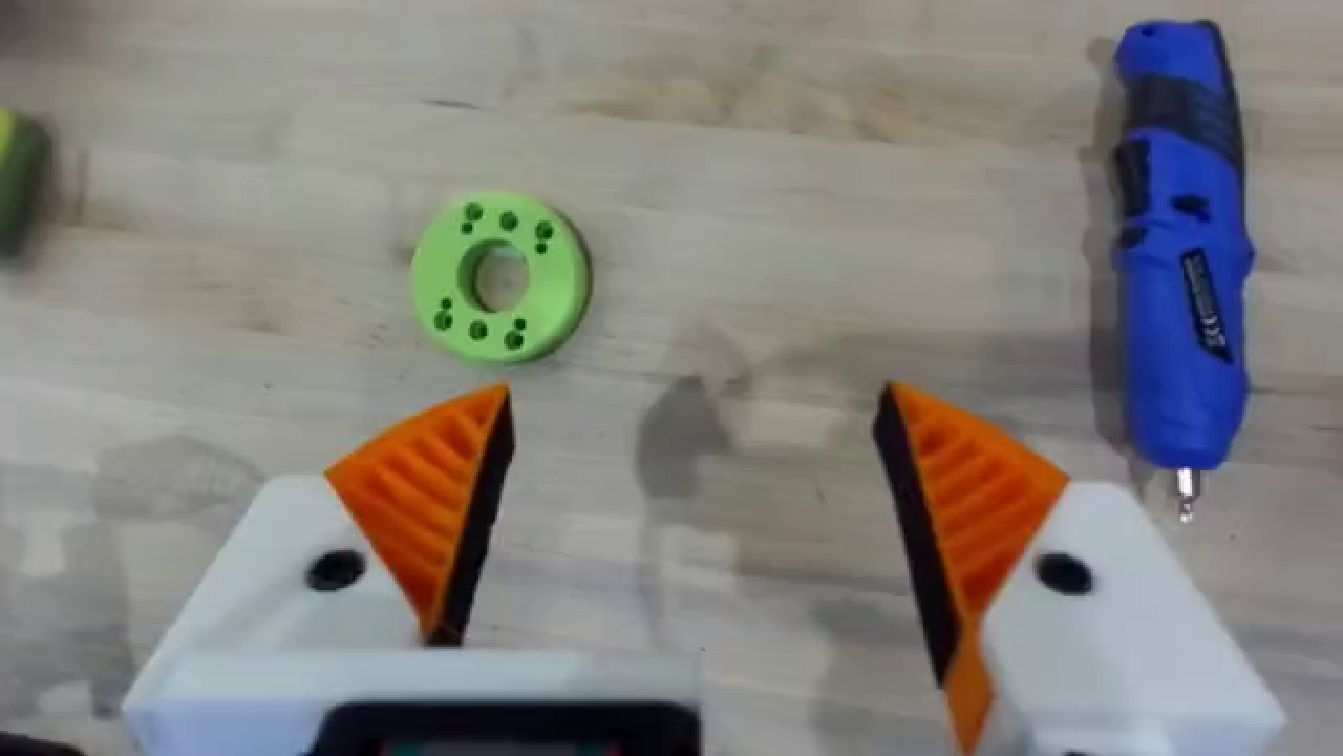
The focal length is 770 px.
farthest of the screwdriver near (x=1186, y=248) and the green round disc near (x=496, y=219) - the green round disc
